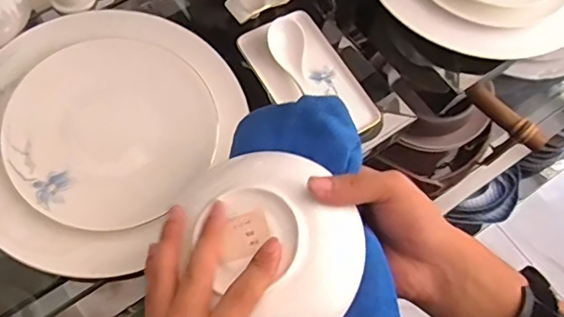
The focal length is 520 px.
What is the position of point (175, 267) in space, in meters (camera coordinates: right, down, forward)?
(-0.069, 0.070, 0.328)

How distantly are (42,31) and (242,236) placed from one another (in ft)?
1.091

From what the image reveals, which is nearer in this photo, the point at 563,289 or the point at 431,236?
the point at 431,236

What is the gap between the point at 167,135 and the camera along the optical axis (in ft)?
1.596

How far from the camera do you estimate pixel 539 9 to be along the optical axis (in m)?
0.583

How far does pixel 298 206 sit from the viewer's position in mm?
344

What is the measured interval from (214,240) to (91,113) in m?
0.220

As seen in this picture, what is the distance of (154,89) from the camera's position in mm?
492

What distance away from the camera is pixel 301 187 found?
348 mm

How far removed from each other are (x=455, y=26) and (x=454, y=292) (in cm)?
31.9

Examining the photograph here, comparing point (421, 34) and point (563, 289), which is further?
point (563, 289)

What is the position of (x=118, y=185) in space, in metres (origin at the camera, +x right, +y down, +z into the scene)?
(-0.151, 0.025, 0.467)

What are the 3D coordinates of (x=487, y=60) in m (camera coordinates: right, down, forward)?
(0.208, -0.101, 0.574)

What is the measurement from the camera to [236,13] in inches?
21.84

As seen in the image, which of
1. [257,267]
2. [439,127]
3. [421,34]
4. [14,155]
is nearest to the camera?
[257,267]

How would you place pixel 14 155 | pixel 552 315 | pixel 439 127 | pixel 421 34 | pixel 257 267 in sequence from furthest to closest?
pixel 439 127 > pixel 421 34 > pixel 14 155 > pixel 552 315 > pixel 257 267

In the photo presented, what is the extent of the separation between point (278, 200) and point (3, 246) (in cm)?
25.0

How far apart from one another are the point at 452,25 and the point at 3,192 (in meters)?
0.478

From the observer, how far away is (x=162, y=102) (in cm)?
49.2

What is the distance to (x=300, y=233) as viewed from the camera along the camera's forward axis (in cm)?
33.7

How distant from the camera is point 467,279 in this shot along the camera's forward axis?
0.359 meters

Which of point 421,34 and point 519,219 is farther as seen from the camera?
point 519,219

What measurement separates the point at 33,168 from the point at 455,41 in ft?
1.446
